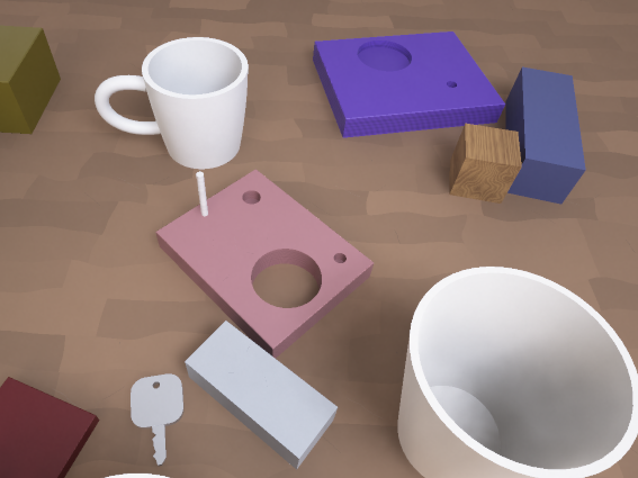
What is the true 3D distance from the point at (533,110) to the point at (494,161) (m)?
0.08
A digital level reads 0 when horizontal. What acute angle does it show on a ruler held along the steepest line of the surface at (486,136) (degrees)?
0
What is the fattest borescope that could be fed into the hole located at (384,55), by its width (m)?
0.05
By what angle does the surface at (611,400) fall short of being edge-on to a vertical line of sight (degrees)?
9
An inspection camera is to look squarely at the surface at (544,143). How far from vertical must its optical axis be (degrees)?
0
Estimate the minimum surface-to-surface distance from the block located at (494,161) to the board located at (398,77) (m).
0.04
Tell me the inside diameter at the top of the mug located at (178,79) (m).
0.06
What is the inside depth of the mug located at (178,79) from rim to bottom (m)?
0.07
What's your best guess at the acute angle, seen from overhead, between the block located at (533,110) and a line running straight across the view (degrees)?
78
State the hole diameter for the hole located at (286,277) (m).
0.04
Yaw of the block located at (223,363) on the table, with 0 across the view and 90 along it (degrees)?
36
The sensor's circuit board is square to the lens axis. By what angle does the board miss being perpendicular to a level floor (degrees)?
52
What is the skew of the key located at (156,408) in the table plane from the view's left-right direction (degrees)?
77
